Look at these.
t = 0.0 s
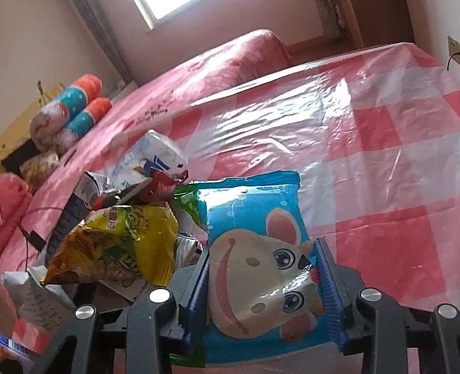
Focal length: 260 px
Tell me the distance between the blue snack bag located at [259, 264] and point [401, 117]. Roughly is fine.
I get 17 centimeters.
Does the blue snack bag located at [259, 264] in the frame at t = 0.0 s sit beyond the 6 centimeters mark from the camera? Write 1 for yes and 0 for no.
1
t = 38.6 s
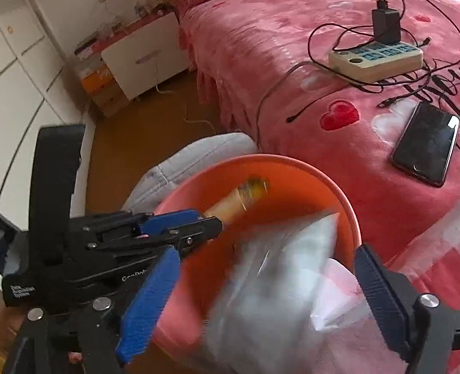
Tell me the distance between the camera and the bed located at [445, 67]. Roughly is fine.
Approximately 31 centimeters.
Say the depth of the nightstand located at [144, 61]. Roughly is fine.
About 144 centimeters from the camera.
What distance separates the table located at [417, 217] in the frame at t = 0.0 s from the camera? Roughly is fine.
Depth: 12 centimeters.
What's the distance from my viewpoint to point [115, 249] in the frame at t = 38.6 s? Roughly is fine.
I'd say 15 centimeters.
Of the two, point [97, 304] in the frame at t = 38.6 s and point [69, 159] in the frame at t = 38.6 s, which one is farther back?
It's point [69, 159] in the frame at t = 38.6 s.
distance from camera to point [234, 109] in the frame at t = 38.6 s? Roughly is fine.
Maybe 67 centimeters.
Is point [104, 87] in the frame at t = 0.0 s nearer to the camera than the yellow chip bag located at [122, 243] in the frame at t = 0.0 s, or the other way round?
The nearer one is the yellow chip bag located at [122, 243] in the frame at t = 0.0 s.
